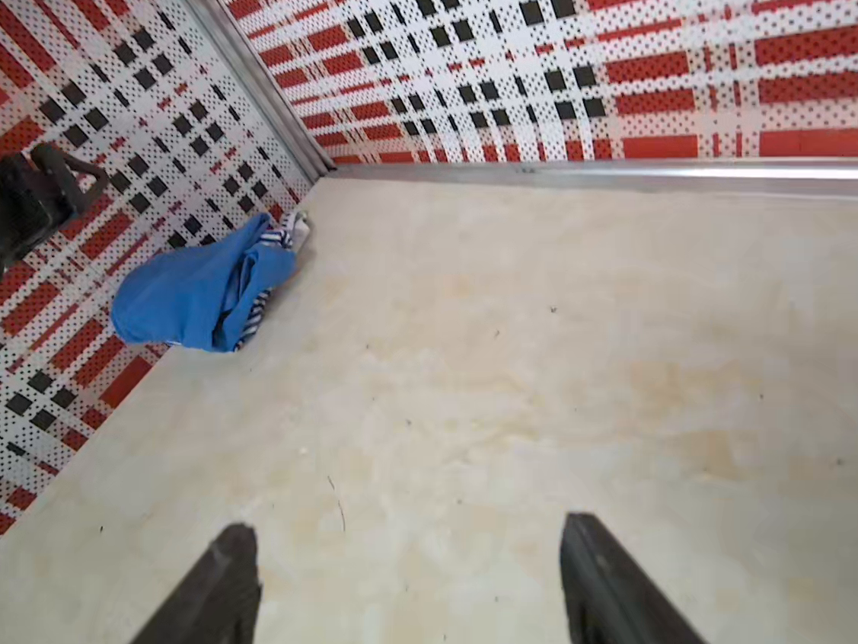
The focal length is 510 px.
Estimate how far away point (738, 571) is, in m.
0.244
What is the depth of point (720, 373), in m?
0.310
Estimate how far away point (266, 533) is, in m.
0.392
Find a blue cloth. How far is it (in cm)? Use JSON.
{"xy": [183, 299], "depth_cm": 56.1}
